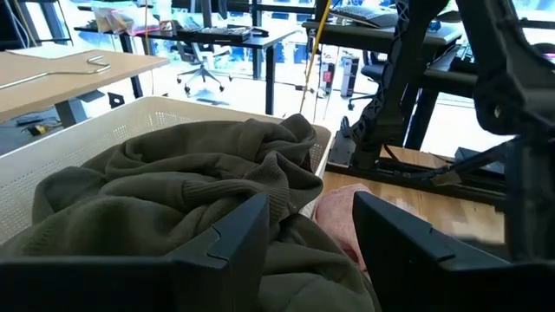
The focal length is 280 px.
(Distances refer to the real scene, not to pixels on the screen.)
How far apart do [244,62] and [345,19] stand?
101.47 inches

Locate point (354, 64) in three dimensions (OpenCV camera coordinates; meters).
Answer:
(0.794, -1.011, 3.001)

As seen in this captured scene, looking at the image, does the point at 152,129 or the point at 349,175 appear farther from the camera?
the point at 349,175

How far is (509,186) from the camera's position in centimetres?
29.8

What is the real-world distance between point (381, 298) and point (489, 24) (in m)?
0.38

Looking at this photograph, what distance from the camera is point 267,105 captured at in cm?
231.4

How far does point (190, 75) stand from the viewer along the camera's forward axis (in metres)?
3.20

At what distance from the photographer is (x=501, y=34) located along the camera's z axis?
31.7 cm

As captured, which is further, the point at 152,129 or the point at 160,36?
the point at 160,36

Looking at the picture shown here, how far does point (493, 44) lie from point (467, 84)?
61.5cm

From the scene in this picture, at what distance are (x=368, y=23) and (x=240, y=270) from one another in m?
1.00

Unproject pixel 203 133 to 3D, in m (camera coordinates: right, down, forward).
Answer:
(-0.085, -0.028, 0.311)

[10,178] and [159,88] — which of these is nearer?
[10,178]

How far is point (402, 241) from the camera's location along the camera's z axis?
0.223ft

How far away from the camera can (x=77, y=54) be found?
131.2 centimetres

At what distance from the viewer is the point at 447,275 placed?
52mm

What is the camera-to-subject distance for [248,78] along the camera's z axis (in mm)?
3401

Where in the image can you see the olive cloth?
(199, 181)
